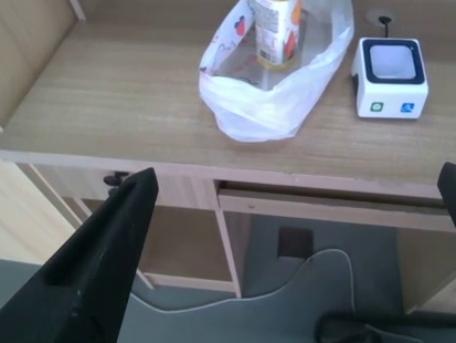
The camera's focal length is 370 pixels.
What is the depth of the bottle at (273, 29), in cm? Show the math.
True size ≈ 6.6 cm
Edges: (256, 29), (298, 29)
Size in pixels = 298 - 256 = 42 px
Distance = focal length × true size / size in pixels = 370 × 6.6 / 42 = 58.1 cm
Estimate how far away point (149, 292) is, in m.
1.16
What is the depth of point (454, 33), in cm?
69.0
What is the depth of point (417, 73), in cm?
53.6
